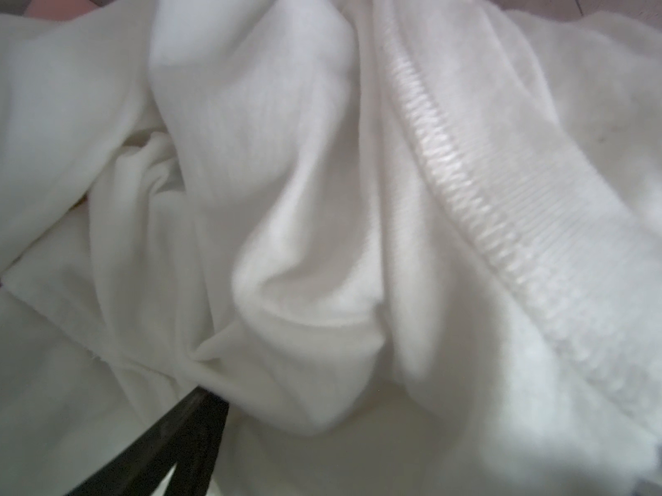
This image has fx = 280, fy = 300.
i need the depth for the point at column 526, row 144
~48 mm

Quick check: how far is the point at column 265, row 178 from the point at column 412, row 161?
~34 mm

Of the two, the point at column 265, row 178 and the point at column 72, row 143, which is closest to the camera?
the point at column 265, row 178

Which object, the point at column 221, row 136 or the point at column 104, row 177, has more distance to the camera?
the point at column 104, row 177

